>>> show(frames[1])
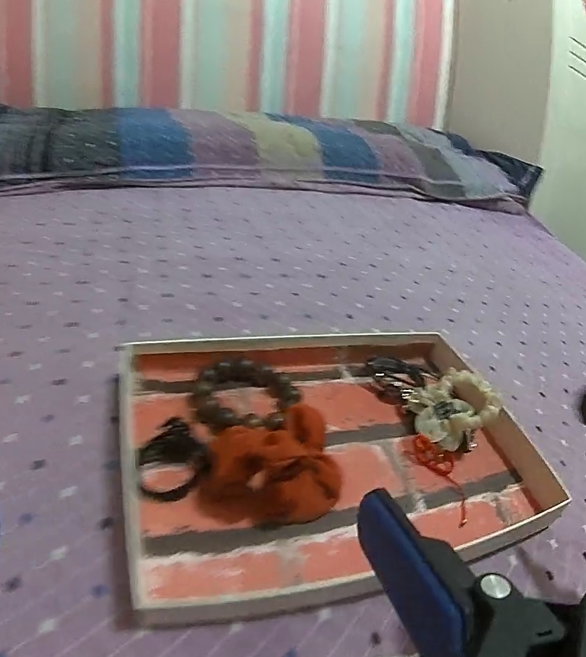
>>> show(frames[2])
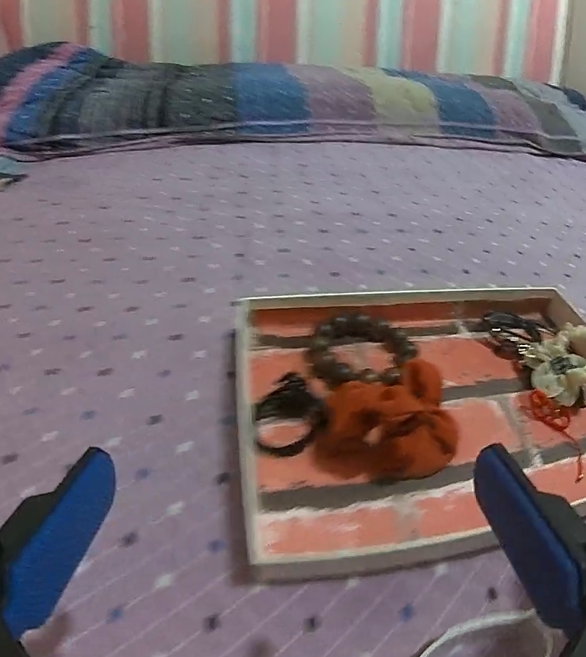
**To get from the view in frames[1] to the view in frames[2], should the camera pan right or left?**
left

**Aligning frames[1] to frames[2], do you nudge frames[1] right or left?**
right

